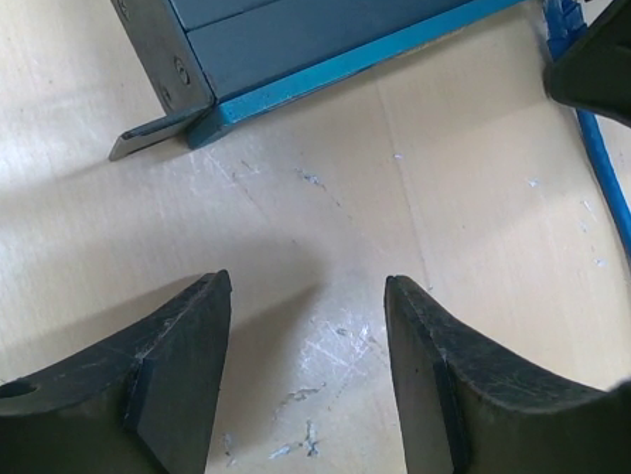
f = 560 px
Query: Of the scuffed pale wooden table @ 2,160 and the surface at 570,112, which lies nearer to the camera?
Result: The scuffed pale wooden table @ 2,160.
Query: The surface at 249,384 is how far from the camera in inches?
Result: Around 6 inches.
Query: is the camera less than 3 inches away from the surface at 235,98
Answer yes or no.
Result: No.
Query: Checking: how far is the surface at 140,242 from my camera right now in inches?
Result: Around 6 inches.
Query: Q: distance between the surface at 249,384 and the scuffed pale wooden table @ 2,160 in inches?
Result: Around 3 inches.
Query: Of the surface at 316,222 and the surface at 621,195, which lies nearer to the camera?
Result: The surface at 316,222.
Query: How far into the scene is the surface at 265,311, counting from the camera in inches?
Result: Around 6 inches.
